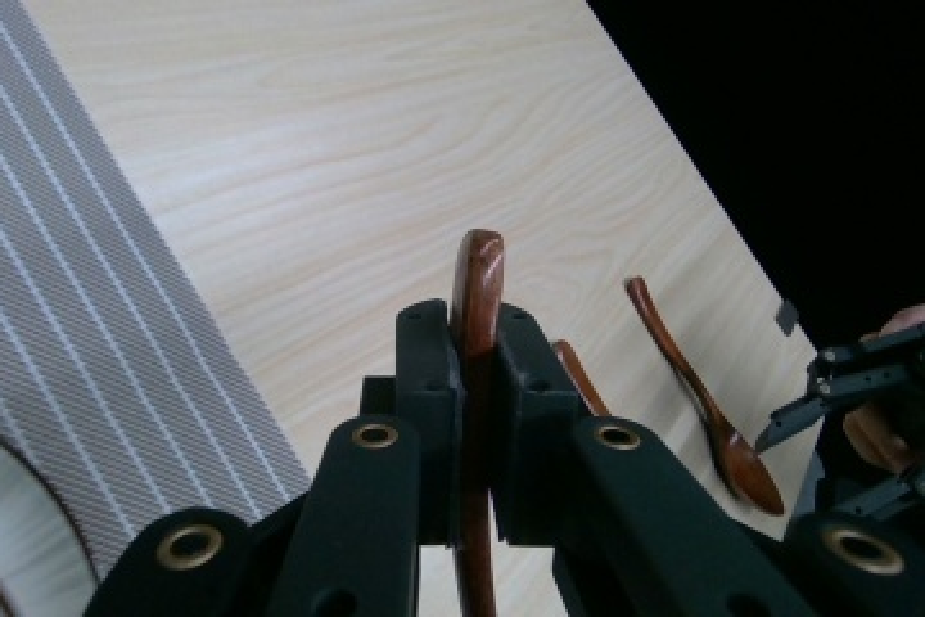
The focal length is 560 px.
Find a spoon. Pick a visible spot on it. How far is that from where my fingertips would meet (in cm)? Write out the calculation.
Where the fingertips would meet: pixel (458, 345), depth ~ 11.4 cm
Spoon: pixel (746, 476), depth ~ 37.5 cm
Ahead = object depth - fingertip depth = 37.5 - 11.4 = 26.1 cm
Right of the fingertips ~ 21.7 cm
Down from the fingertips ~ 10.6 cm
Straight-line distance = sqrt(ahead**2 + right**2 + down**2) = sqrt(26.1**2 + 21.7**2 + 10.6**2) = 35.6 cm
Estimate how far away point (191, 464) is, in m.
0.205
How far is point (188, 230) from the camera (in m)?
0.239
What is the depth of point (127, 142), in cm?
23.8
